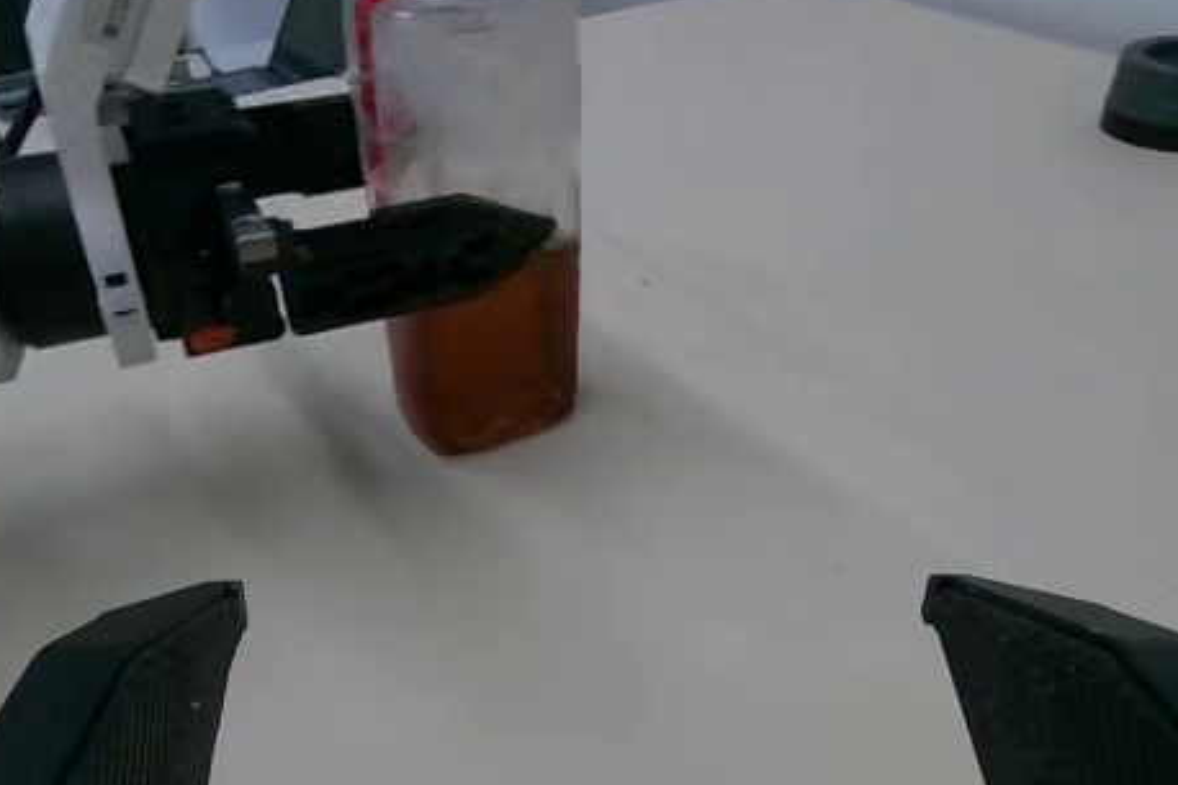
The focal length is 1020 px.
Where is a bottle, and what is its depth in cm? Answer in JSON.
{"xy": [461, 29], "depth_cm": 26.0}
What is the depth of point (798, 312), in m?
0.386
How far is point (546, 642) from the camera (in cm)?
26.4
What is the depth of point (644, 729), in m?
0.240
